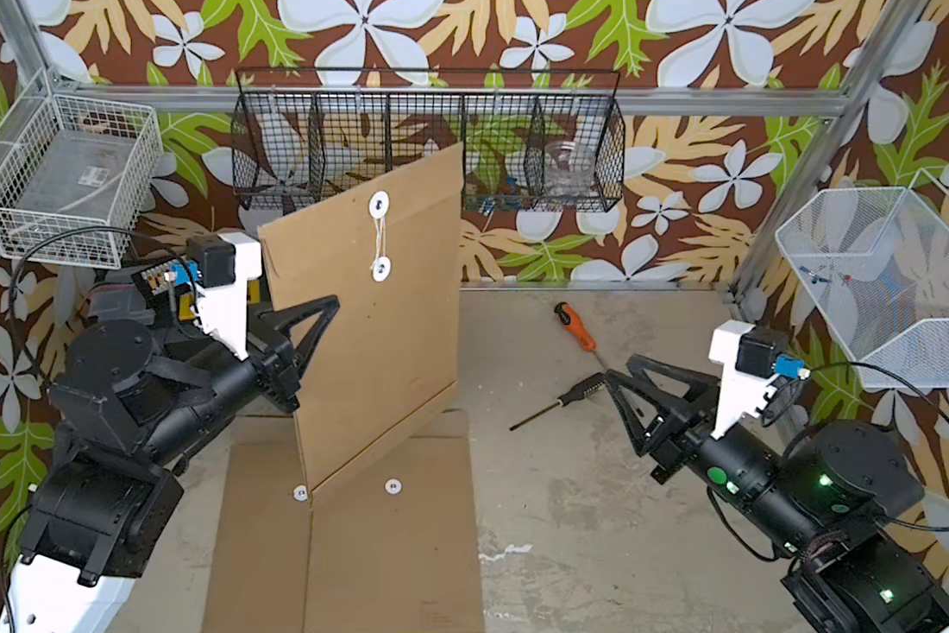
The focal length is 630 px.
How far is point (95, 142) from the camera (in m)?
0.953
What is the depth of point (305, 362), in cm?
54.6
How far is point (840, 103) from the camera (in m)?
0.950
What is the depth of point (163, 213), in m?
1.128
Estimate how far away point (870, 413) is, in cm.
92.0
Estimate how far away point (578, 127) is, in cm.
97.3
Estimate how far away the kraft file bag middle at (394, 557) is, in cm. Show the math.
Endpoints: (307, 557), (480, 557)
Physical size ~ 24.8 cm
Size in the image = 480 - 307 = 173 px
Depth = focal length * physical size / size in the image = 630 * 24.8 / 173 = 90.3 cm
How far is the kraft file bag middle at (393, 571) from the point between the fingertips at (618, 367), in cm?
47.0
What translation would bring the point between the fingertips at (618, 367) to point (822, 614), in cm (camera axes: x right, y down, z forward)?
10.4, 17.6, -13.3
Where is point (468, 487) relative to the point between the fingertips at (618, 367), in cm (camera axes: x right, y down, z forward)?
-10.5, 19.5, 37.6
